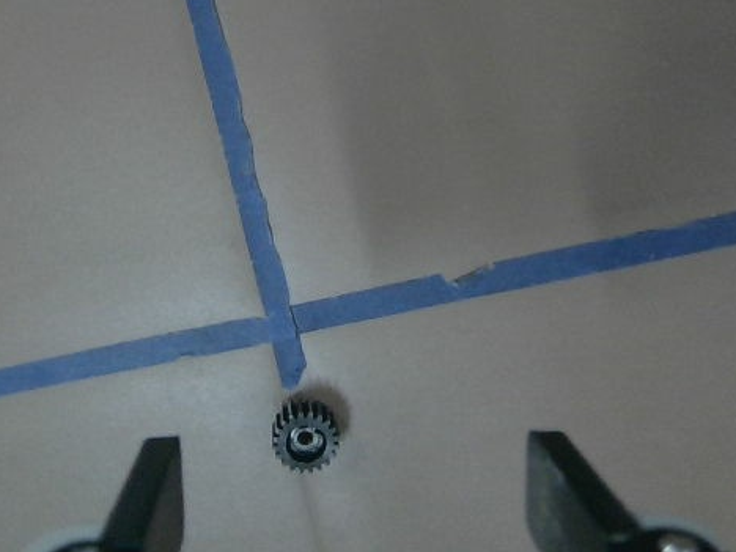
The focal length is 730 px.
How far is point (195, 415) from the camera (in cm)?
25.2
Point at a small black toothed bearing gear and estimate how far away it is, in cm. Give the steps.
Location: (305, 433)
Opposite edges: (305, 400), (305, 471)
Span in pixels = 471 - 400 = 71 px
Physical span ≈ 2.3 cm
Depth = focal length · physical span / span in pixels = 730 · 2.3 / 71 = 23.6 cm
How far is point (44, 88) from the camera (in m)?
0.244
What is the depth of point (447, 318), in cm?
23.4
